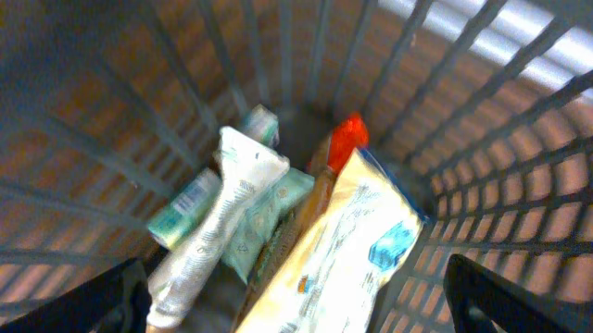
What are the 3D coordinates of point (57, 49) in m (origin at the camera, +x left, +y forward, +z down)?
(0.100, 0.124, -0.049)

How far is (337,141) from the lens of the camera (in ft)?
0.997

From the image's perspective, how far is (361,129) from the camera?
1.019 feet

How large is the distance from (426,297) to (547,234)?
0.368ft

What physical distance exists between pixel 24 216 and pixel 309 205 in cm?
19.8

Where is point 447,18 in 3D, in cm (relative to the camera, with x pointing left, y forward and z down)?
(-9.4, 18.9, -9.4)

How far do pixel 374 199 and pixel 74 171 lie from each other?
0.226 metres

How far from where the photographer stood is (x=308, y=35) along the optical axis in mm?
259

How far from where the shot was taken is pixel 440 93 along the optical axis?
0.788ft

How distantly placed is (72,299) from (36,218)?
0.439 ft

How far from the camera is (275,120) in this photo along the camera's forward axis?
1.056 feet

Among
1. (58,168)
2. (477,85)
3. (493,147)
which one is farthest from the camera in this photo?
(493,147)

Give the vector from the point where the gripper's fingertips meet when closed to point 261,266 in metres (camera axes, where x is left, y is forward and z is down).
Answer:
(0.035, 0.204, 0.065)

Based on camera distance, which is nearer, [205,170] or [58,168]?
[58,168]

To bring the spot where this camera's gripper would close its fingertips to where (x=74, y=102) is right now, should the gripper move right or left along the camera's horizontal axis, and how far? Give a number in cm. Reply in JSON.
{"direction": "left", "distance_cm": 10.6}

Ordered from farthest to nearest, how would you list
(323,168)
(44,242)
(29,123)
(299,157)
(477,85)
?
1. (299,157)
2. (323,168)
3. (477,85)
4. (44,242)
5. (29,123)

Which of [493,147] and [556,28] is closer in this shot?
[556,28]

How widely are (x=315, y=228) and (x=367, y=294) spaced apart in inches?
3.66

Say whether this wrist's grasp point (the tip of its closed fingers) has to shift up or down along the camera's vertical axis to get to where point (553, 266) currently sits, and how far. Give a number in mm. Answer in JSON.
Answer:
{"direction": "down", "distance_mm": 25}

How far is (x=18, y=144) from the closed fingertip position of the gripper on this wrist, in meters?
0.136

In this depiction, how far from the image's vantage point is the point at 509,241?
216 millimetres

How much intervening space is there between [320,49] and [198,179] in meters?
0.167

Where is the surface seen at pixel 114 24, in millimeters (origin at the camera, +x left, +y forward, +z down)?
(86, 139, -67)

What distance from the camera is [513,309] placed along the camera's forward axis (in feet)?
0.216

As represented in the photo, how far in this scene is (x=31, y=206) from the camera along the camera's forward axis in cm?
15.7

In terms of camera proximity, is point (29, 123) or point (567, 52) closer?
point (29, 123)

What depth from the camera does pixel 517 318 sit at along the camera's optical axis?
6.5 cm
